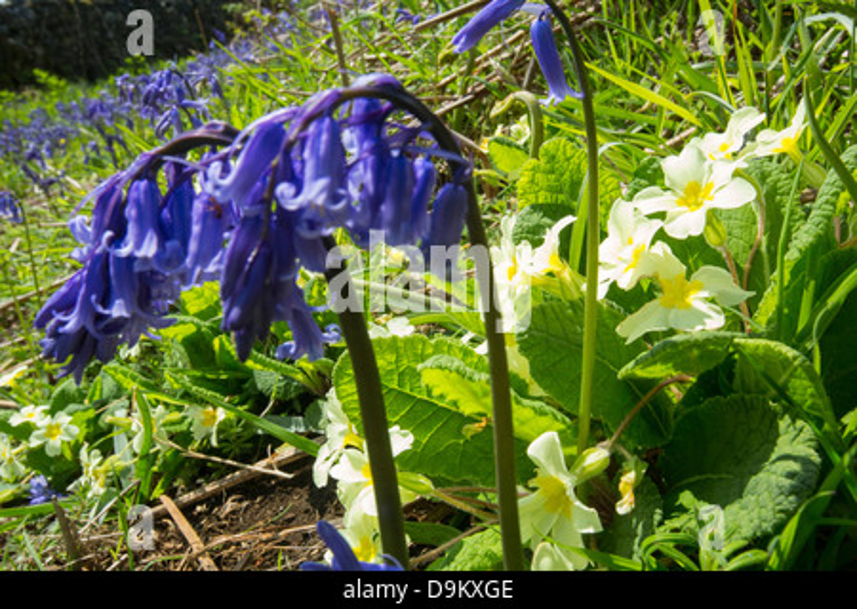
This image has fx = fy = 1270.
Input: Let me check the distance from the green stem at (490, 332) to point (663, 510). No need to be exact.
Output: 11 cm
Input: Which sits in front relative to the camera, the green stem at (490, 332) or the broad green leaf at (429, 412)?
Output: the green stem
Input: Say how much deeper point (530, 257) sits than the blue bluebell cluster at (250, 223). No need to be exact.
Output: 12 cm
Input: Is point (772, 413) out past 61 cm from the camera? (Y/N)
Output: N
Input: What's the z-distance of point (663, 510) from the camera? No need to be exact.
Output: 35 cm
